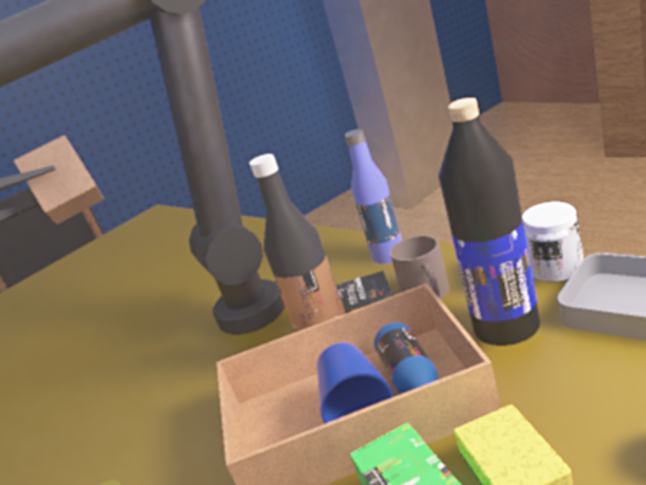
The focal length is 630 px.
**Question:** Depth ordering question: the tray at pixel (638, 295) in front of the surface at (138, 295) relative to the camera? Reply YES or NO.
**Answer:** YES

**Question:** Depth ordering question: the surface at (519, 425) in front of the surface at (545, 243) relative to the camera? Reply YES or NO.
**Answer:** YES

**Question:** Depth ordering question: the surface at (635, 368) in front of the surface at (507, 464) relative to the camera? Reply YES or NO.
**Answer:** NO

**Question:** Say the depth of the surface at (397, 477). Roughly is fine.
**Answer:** I'd say 58 cm.

